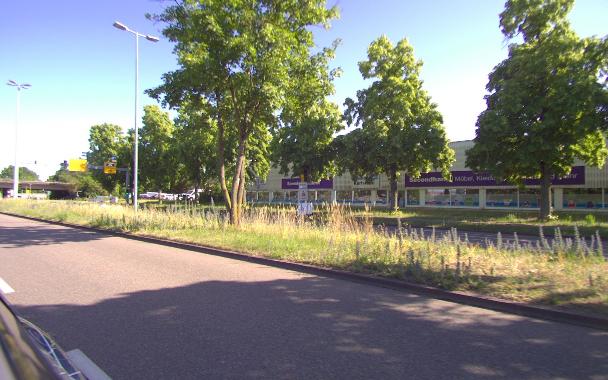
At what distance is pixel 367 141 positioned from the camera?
25.0 m

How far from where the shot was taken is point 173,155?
42.8 m

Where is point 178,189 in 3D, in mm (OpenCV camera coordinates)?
(-23316, 74, 61095)

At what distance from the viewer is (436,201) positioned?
33.1 m

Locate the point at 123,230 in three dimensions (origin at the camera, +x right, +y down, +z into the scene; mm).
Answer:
(-6582, 1518, 11819)

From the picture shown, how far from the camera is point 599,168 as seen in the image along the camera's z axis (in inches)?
995

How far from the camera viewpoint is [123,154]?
2150 inches

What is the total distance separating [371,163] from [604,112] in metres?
15.7

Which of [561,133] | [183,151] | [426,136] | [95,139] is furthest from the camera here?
[95,139]

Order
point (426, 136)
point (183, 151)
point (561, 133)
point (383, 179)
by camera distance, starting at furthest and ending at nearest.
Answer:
point (183, 151) > point (383, 179) > point (426, 136) > point (561, 133)

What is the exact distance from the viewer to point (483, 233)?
18.0 meters

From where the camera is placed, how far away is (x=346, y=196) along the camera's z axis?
131ft

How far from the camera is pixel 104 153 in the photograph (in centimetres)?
6266

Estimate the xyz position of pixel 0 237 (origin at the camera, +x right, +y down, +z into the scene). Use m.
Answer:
(-11.12, 1.74, 11.76)

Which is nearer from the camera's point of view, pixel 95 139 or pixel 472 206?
pixel 472 206

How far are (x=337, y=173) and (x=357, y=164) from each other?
11.6 feet

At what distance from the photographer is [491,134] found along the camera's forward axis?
766 inches

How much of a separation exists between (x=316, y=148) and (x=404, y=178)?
10.3 meters

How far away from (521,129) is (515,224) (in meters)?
6.11

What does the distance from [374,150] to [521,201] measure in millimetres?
15651

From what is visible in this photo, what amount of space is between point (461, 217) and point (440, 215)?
441cm

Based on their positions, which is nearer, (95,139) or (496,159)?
(496,159)

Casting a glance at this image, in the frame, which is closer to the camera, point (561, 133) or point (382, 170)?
point (561, 133)
